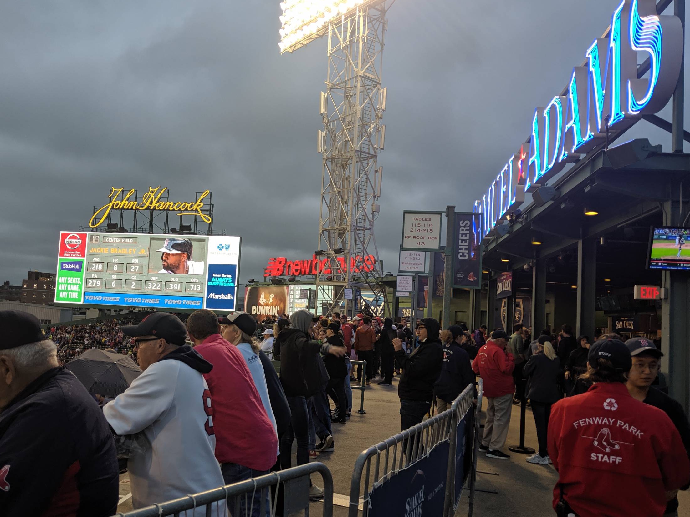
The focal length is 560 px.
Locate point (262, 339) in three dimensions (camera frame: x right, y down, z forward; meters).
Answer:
(-2.74, 2.69, 18.30)

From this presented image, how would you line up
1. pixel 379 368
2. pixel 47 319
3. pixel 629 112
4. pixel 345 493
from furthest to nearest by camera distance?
pixel 47 319 → pixel 379 368 → pixel 629 112 → pixel 345 493

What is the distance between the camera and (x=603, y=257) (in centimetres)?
2019

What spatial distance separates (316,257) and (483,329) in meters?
30.0

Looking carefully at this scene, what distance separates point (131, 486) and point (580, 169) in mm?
10317

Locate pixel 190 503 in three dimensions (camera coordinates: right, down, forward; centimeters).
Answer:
(-53, 84, 190)

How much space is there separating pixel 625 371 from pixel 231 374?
2204 mm

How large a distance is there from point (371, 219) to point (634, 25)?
32.0 metres

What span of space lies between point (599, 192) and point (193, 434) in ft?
35.3

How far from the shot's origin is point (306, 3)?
4014 centimetres

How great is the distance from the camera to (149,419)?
8.19 feet

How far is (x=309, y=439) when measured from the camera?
6.64 m

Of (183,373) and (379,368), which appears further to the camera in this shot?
(379,368)

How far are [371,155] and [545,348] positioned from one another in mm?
33207

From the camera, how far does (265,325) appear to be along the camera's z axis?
3107 cm

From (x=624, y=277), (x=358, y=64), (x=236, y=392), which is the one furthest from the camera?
(x=358, y=64)

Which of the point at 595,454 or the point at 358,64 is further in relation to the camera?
the point at 358,64

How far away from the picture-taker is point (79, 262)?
33081mm

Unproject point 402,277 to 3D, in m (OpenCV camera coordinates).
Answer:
(2.66, 0.90, 25.93)

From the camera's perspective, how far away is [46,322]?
52392mm

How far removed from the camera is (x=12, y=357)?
6.25 ft

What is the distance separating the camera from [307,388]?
6.42 m
